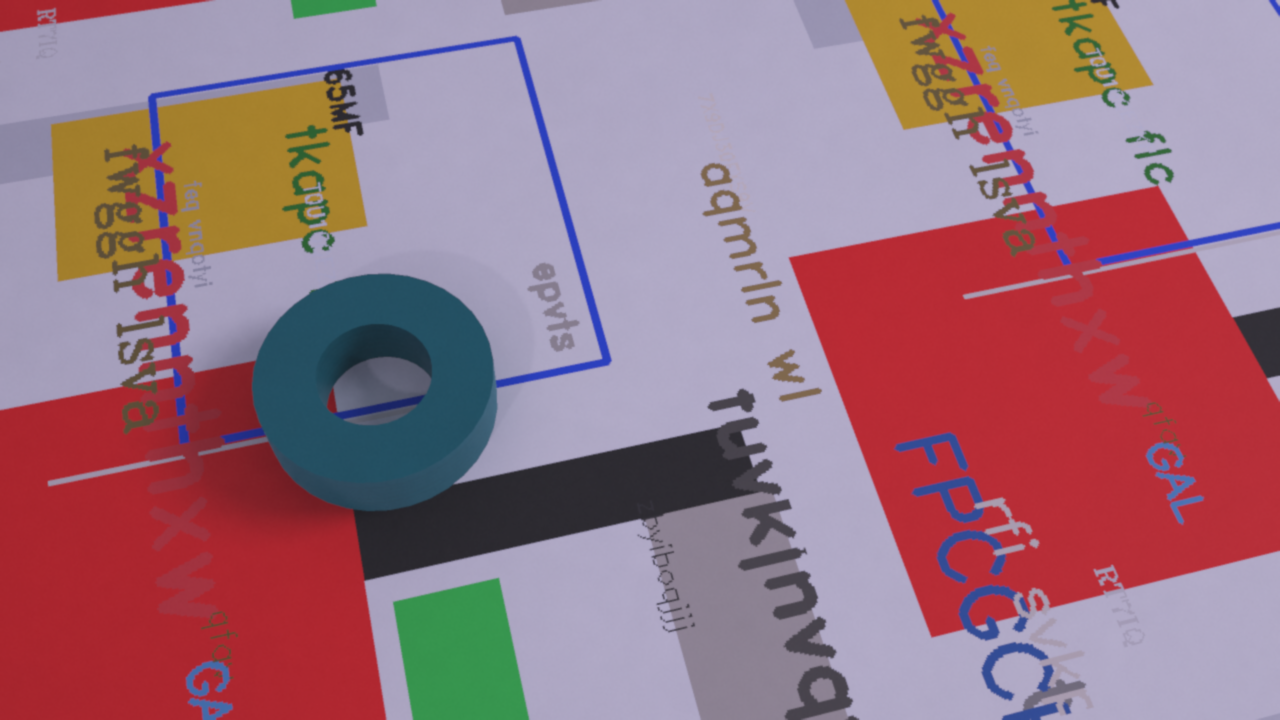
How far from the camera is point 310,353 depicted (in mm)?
353

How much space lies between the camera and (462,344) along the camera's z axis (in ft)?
1.169

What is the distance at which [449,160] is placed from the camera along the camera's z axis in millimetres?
412

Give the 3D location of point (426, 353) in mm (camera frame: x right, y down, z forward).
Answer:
(-60, -2, 358)

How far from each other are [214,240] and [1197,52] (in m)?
0.342

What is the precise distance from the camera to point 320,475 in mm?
335

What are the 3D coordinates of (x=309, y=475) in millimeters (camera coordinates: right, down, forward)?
(-88, 31, 339)

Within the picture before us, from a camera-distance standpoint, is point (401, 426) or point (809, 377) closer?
point (401, 426)

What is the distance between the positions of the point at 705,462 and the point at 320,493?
4.23 inches

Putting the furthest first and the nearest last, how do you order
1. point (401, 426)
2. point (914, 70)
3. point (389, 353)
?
1. point (914, 70)
2. point (389, 353)
3. point (401, 426)

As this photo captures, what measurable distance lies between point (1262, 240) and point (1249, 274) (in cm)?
1.5

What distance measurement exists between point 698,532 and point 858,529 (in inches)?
1.77

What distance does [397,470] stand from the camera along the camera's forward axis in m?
0.337

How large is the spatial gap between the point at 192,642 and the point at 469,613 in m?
0.072

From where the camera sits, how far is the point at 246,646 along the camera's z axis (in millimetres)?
331

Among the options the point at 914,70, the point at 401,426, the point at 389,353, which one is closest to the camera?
the point at 401,426

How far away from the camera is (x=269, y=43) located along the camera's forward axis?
0.433 m

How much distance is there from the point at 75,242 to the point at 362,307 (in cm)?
10.1

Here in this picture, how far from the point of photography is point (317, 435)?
341 millimetres

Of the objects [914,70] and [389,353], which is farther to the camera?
[914,70]

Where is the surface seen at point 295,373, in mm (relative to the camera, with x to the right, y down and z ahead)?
(-95, 4, 350)

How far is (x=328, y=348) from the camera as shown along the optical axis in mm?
355

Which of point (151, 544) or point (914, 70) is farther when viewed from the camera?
point (914, 70)
